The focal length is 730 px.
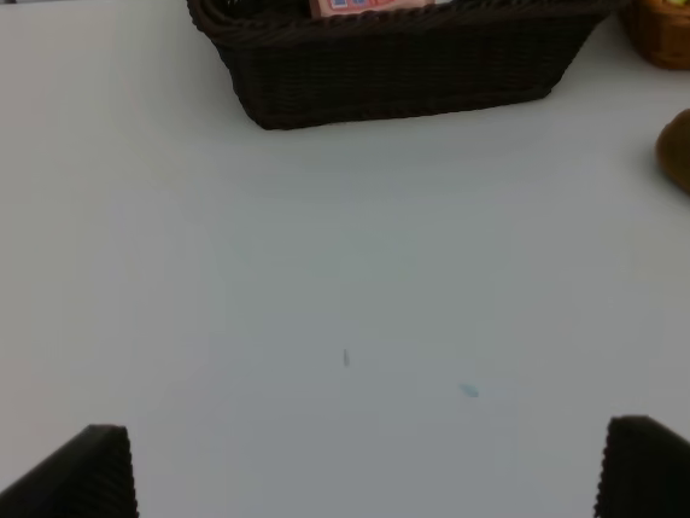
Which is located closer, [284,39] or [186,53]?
[284,39]

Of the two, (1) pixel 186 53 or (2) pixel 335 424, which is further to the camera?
(1) pixel 186 53

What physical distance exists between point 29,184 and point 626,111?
1.459 ft

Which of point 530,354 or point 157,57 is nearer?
point 530,354

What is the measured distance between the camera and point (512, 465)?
1.270 ft

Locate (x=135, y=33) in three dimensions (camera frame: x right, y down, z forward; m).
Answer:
(-0.172, -0.186, 0.610)

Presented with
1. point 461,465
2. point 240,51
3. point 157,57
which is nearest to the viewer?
point 461,465

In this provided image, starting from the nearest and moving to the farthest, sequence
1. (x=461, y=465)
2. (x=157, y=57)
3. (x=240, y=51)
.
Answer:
(x=461, y=465) < (x=240, y=51) < (x=157, y=57)

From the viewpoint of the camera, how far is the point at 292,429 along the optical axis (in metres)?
0.398

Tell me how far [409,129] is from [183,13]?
0.228 m

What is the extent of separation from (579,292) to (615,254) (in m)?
0.045

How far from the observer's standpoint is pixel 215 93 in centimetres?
56.8

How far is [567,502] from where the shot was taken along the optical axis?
0.375 metres

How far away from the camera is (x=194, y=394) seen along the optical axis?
40.9 centimetres

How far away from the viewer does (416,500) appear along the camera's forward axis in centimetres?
37.4

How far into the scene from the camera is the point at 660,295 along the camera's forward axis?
0.463 m

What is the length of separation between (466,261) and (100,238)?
9.34 inches

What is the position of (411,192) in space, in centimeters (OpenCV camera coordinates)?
(4.7, -4.7, 51.4)

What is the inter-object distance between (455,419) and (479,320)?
2.76 inches

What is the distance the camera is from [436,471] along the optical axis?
38.4 cm

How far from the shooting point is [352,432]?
39.7 cm

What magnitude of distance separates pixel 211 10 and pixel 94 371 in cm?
23.2

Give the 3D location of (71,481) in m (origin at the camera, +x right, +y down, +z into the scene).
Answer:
(-0.037, 0.030, 0.100)
